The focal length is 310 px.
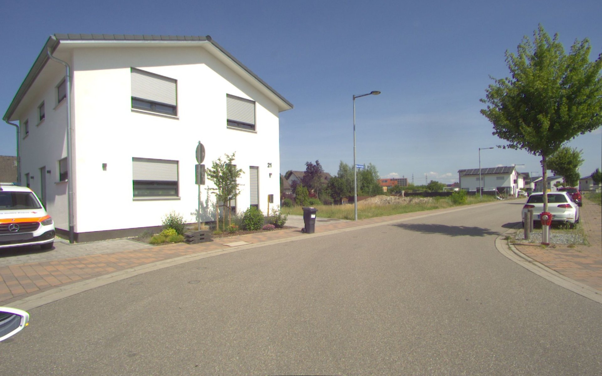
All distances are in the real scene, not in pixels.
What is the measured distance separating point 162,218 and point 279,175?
635 cm

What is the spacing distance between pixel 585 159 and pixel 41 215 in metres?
42.4

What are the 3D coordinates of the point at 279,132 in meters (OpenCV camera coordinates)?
(-1.13, -3.07, 15.96)

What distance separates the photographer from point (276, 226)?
13276mm

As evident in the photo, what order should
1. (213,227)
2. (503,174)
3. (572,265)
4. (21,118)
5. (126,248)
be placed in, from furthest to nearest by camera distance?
(503,174) > (21,118) > (213,227) > (126,248) > (572,265)

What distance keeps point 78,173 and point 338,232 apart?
896 cm

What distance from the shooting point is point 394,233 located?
11798mm

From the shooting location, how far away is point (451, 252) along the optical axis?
8.21 meters

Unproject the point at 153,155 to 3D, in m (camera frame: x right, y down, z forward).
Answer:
(-5.41, -1.33, 11.23)

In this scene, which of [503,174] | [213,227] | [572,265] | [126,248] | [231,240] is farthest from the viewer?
[503,174]

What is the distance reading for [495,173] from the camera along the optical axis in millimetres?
76785

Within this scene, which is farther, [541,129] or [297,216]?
[297,216]

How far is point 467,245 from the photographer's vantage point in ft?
30.5

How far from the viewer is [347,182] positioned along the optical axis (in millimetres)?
71469

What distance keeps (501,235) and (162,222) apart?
41.5ft

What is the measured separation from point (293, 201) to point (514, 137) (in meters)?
44.5

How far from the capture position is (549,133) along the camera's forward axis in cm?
932

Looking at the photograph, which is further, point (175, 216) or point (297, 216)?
point (297, 216)

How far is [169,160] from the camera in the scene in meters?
11.8

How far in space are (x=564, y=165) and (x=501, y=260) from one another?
1294 inches

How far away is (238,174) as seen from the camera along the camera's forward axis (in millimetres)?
11757

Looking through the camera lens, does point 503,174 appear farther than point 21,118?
Yes

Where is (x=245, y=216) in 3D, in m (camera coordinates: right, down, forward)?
(-2.25, 0.86, 12.38)
